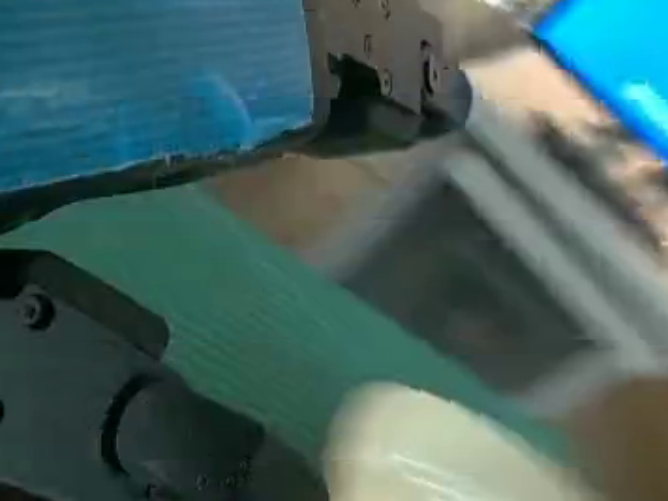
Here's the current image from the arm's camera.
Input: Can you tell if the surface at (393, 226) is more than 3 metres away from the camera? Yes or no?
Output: No
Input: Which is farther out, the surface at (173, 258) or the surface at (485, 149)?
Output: The surface at (485, 149)
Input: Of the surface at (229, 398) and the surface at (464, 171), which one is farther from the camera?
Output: The surface at (464, 171)
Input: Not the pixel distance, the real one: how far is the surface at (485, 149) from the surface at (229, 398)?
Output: ~1.03 metres
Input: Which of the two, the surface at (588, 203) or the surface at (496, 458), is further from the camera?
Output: The surface at (588, 203)
